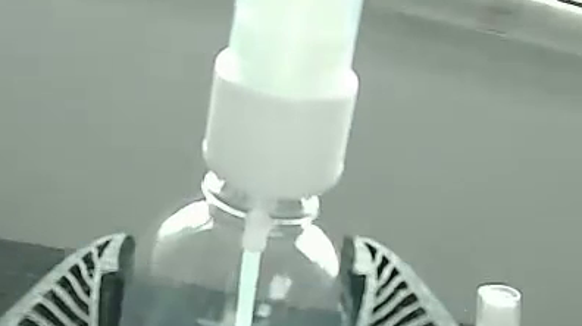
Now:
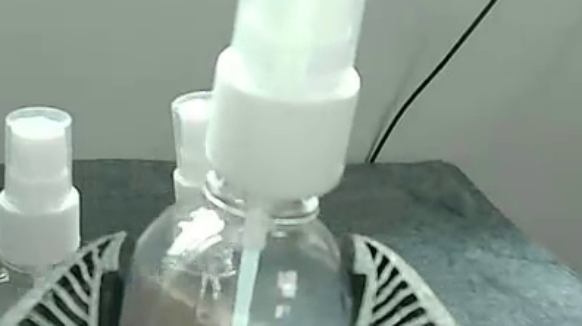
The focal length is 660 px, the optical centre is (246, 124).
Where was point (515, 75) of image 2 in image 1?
out of view
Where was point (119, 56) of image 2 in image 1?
[399, 222]
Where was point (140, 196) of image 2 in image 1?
out of view
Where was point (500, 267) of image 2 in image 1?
out of view
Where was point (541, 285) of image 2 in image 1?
out of view
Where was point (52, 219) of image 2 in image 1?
out of view
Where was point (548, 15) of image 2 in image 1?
out of view
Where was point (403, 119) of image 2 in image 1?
out of view
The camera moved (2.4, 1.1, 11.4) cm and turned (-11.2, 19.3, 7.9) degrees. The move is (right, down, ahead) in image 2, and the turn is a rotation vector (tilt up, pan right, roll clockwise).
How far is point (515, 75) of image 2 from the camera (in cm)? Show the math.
Match in image 1: out of view, so can't triangulate
Estimated depth ≈ 54.4 cm
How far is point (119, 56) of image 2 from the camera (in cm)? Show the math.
Match in image 1: (399, 222)
Lens distortion: small
Corrected for the turn = (399, 222) rotated by (11.2, -19.3, -7.9) degrees = (176, 85)
Disparity in x = 176 − 119 = 57 px
Pixels from centre = 176 − 246 = -70 px
Depth = (focal length × move right − pixels from centre × move ahead) ÷ disparity = (660 × 2.4 − (-70) × 11.4) ÷ 57 = (1584 − (-798)) ÷ 57 = 2382 ÷ 57 = 41.8 cm
